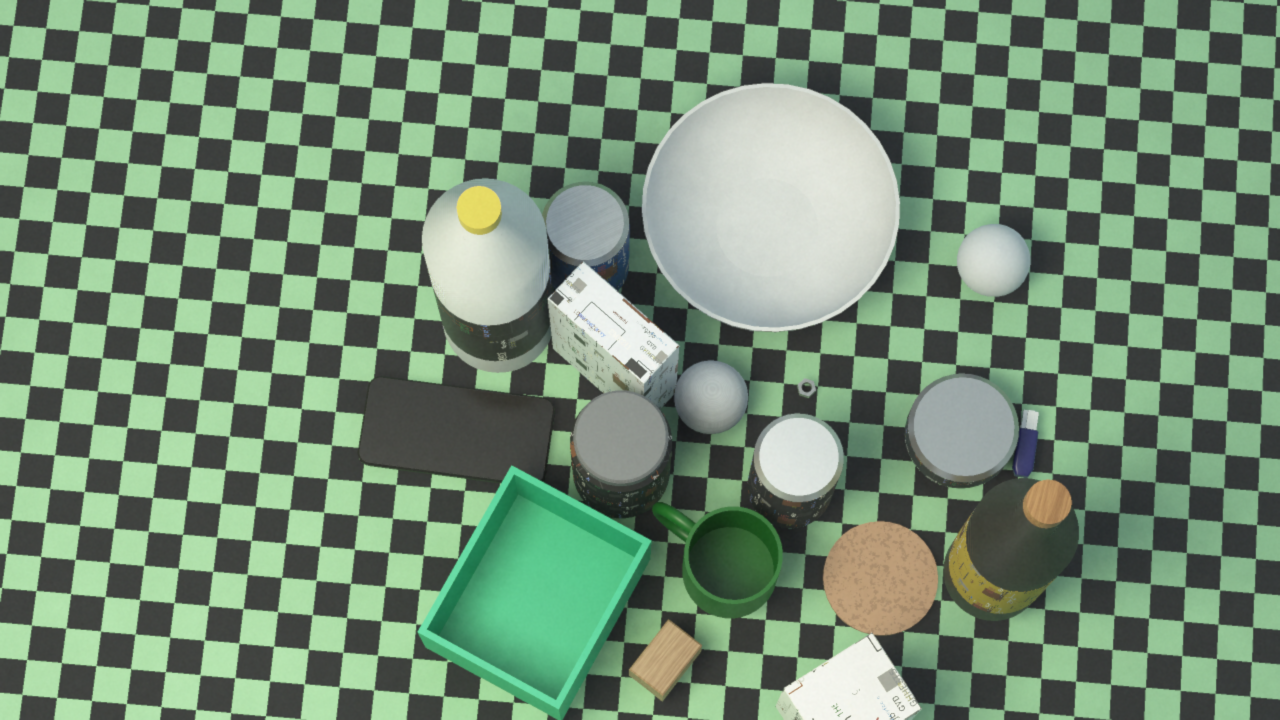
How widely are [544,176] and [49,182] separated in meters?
0.392

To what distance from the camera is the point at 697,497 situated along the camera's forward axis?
220.8 centimetres

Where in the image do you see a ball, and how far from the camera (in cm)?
(993, 260), 219.5 cm

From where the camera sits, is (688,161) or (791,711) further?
(688,161)

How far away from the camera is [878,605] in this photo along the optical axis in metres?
2.186

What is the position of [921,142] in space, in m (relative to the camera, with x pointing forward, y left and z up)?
(2.274, -0.224, 0.173)

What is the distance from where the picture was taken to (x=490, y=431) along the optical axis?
7.254ft

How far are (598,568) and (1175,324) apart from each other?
491 millimetres

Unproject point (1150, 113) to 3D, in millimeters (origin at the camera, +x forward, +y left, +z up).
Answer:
(2280, -407, 197)

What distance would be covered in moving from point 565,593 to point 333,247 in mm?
331

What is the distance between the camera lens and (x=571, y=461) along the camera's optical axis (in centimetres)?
215.3

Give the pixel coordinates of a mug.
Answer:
[726, 558]

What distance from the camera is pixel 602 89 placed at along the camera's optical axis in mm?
2283

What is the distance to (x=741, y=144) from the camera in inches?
88.86

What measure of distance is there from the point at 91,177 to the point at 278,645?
404 mm

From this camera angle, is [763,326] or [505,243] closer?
[505,243]

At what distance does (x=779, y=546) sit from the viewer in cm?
212.1

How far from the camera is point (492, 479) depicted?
2.203 meters
